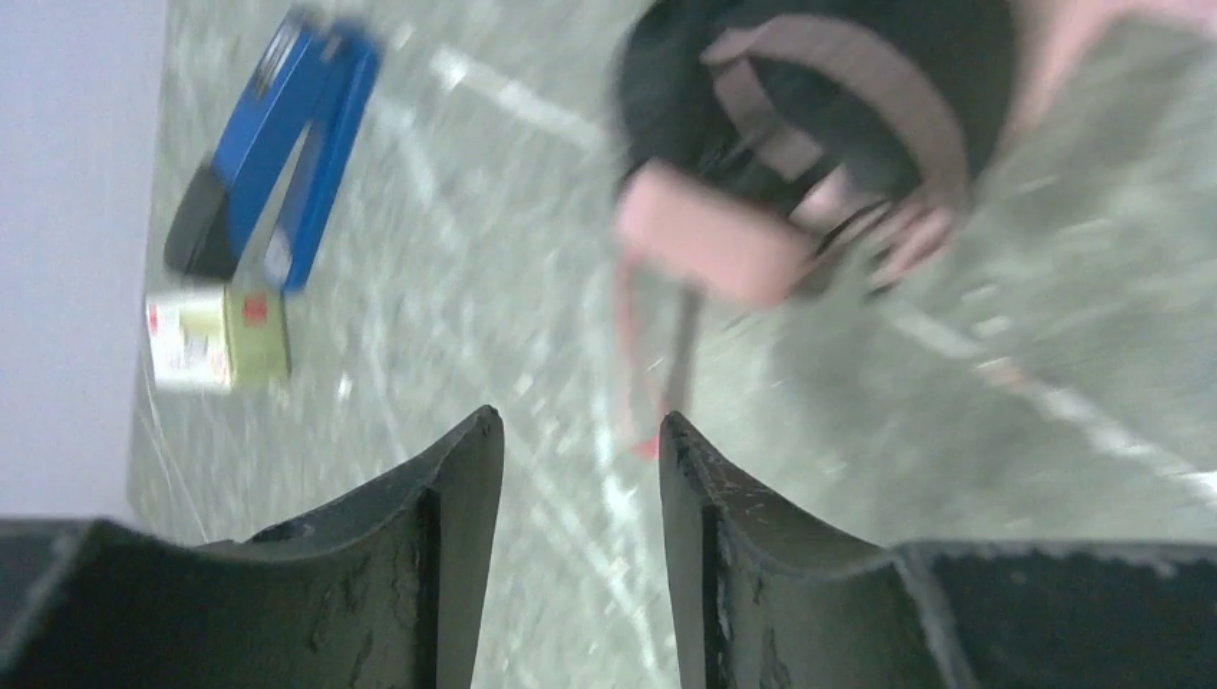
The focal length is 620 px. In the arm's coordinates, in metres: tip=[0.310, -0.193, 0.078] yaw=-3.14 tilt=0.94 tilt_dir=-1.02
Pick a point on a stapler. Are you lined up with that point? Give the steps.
Stapler: pixel (306, 92)
Spot straight below the gripper: (714, 380)
Offset right in the image: about -0.191 m
Offset up in the image: about 0.114 m
Image right, in the arm's axes = (cos(yaw), sin(yaw)) = (cos(-3.14), sin(-3.14)) = (-1.000, -0.002)
Image up, in the arm's axes = (-sin(yaw), cos(yaw)) = (0.002, -1.000)
Move = offset right * image right + offset up * image up = -0.191 * (-1.000, -0.002) + 0.114 * (0.002, -1.000) = (0.191, -0.114) m
Target = tip + move = (0.310, -0.193) + (0.191, -0.114) = (0.501, -0.307) m
Distance to move = sqrt(0.191^2 + (-0.114)^2) = 0.222 m
Lined up (within 0.02 m)? 0.222 >= 0.02, so no
